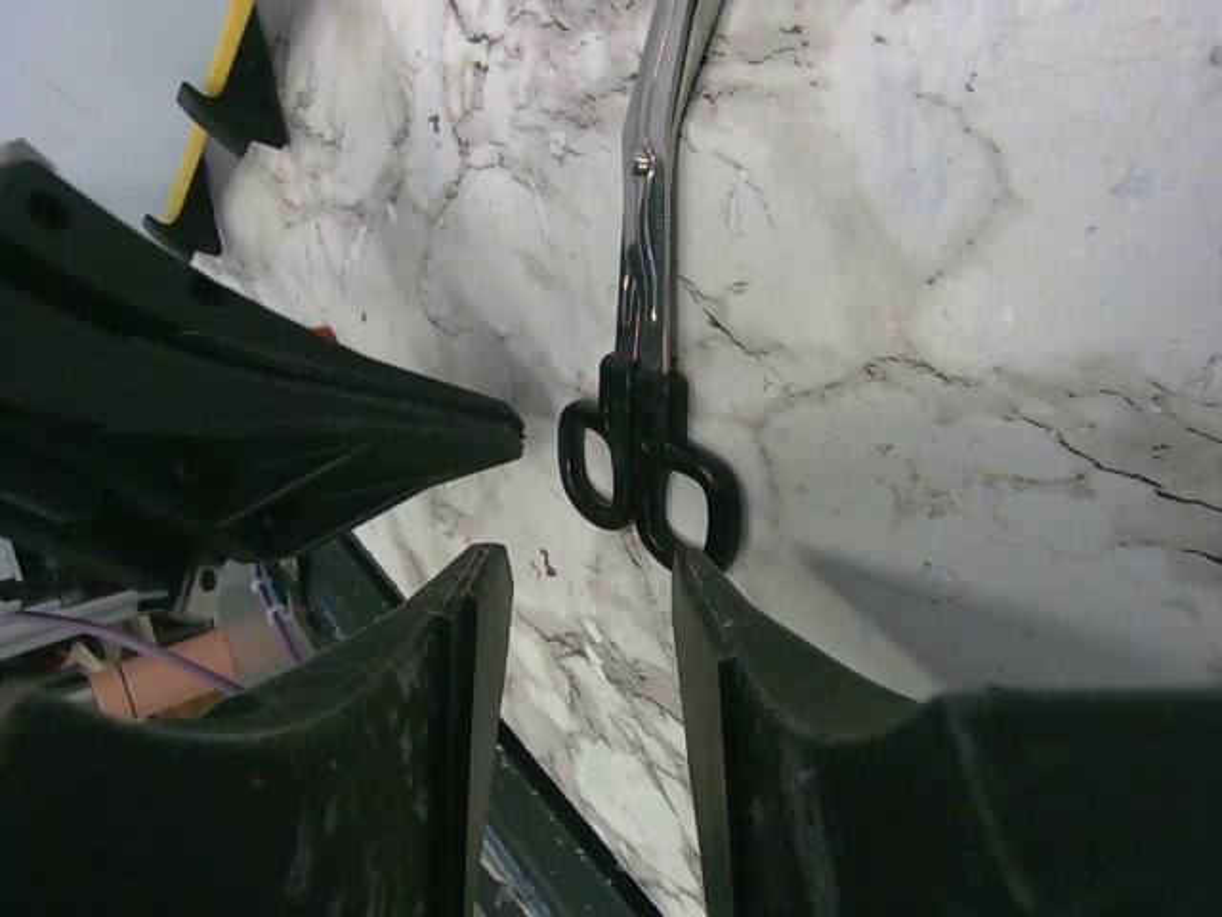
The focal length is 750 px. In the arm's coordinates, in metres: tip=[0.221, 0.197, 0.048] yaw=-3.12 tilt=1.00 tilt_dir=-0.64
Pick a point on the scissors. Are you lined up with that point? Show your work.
Scissors: at (638, 415)
Going straight down, the gripper lands at: (704, 519)
Error right in the picture ≈ -0.019 m
Error up in the picture ≈ 0.020 m
Picture right, in the arm's axes = (cos(yaw), sin(yaw)) = (cos(-3.12), sin(-3.12)) = (-1.000, -0.022)
Picture up, in the arm's axes = (-sin(yaw), cos(yaw)) = (0.022, -1.000)
Move = error right × picture right + error up × picture up = -0.019 × (-1.000, -0.022) + 0.020 × (0.022, -1.000) = (0.019, -0.020) m
New position = tip + move = (0.221, 0.197) + (0.019, -0.020) = (0.240, 0.177) m
Length of the move = √(0.019² + (-0.020)²) = 0.028 m
Lined up (within 0.02 m)? 0.028 ≥ 0.02, so no
